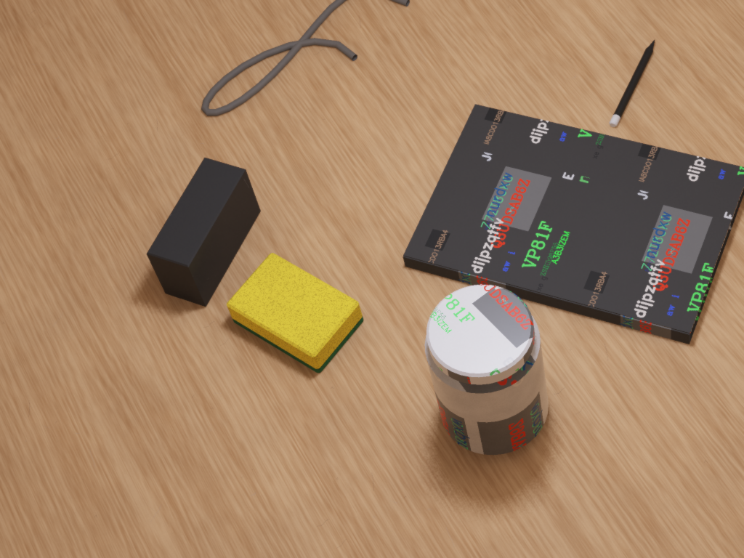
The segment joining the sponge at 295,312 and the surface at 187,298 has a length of 0.11 m.
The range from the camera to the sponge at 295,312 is 1.34 m.
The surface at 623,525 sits 1.23 m from the camera.
